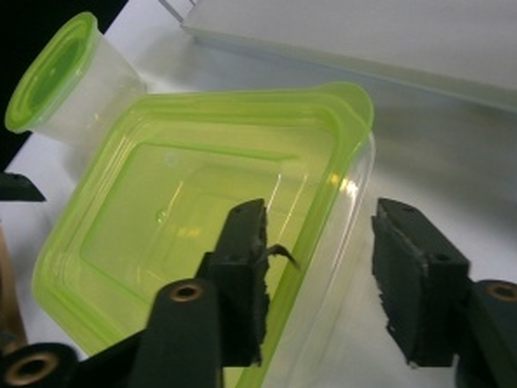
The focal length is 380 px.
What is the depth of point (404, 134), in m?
0.16
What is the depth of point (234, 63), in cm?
25.2
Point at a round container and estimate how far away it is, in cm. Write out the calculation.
Pixel: (80, 84)
Endpoints: (36, 133), (112, 49)
Apparent size = sqrt((112 - 36)**2 + (133 - 49)**2) = 113 px
True size ~ 8.2 cm
Distance = focal length * true size / apparent size = 380 * 8.2 / 113 = 27.6 cm
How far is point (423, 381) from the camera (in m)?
0.12
